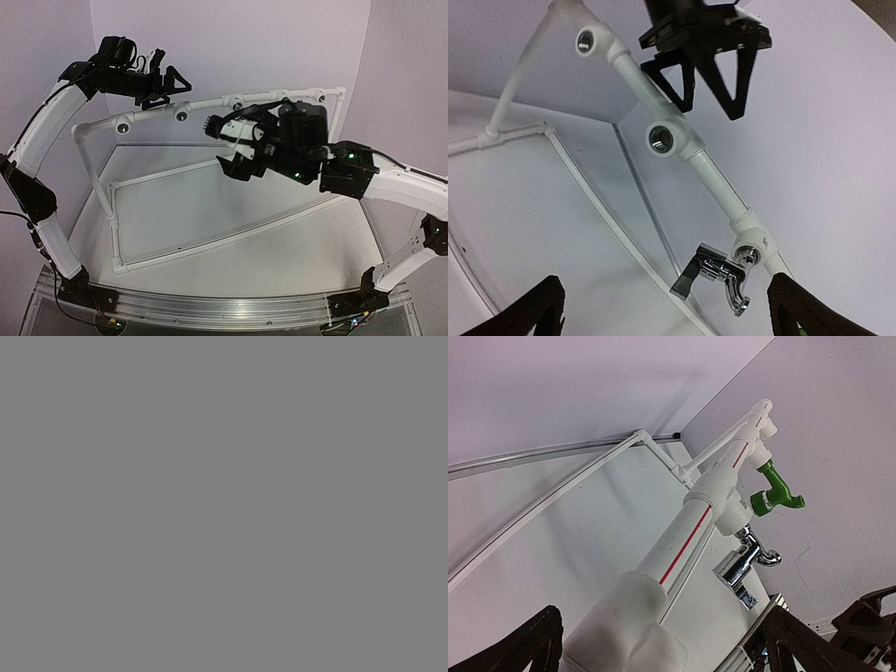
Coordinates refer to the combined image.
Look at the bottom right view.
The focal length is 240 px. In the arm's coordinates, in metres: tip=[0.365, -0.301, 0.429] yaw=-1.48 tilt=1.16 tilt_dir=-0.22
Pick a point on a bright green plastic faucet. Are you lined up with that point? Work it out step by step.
Bright green plastic faucet: pixel (773, 490)
Where the gripper would land if lowered straight down: (638, 624)
Error right in the image ~ 0.220 m
Error up in the image ~ 0.191 m
Image right, in the arm's axes = (cos(yaw), sin(yaw)) = (cos(-1.48), sin(-1.48)) = (0.091, -0.996)
Image up, in the arm's axes = (-sin(yaw), cos(yaw)) = (0.996, 0.091)
Move = error right * image right + error up * image up = 0.220 * (0.091, -0.996) + 0.191 * (0.996, 0.091) = (0.210, -0.202) m
Goal = tip + move = (0.365, -0.301) + (0.210, -0.202) = (0.575, -0.503) m
Distance to move = sqrt(0.210**2 + (-0.202)**2) = 0.291 m
Lined up (within 0.02 m)? 0.291 >= 0.02, so no
